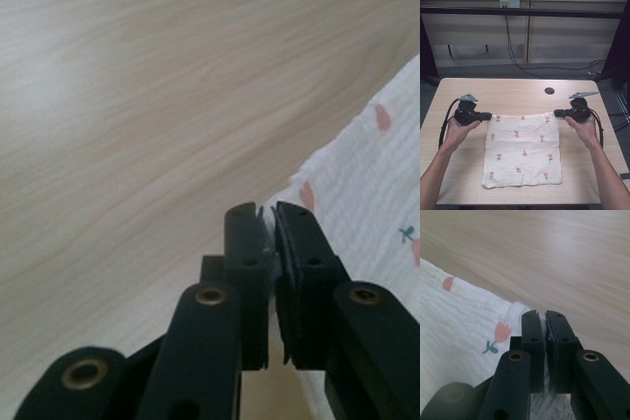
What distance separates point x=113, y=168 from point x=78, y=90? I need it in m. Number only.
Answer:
0.069
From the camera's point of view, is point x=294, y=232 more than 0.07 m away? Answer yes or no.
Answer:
Yes
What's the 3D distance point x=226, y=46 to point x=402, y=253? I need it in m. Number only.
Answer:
0.214
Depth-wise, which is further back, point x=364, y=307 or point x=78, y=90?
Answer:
point x=78, y=90
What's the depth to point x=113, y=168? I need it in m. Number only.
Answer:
0.225
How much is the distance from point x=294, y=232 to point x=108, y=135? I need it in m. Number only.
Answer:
0.179
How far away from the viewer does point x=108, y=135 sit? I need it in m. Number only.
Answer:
0.239
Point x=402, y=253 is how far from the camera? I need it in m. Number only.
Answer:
0.192
